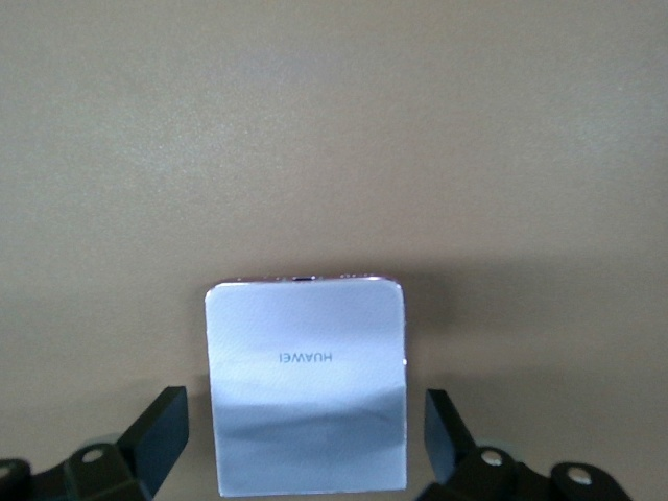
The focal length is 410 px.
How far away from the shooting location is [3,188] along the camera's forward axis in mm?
155

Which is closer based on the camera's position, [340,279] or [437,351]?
[340,279]

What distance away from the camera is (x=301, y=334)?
14.2cm

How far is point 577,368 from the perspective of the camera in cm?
17.3

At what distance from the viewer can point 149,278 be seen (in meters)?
0.161

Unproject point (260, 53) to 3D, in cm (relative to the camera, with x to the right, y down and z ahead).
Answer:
(-3.0, -7.7, 15.6)

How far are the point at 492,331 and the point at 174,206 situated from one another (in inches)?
5.51

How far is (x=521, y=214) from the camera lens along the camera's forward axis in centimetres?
16.7

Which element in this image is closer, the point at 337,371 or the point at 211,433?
the point at 337,371

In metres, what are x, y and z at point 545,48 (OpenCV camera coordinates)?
(0.085, -0.083, 0.162)

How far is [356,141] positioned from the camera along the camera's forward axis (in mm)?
161

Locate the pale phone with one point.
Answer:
(305, 381)

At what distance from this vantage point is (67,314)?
0.160m

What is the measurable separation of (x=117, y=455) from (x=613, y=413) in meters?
0.194

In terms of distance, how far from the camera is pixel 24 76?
0.501 ft

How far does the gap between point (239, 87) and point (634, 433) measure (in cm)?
22.4

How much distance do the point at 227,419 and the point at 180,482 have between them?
0.052 meters
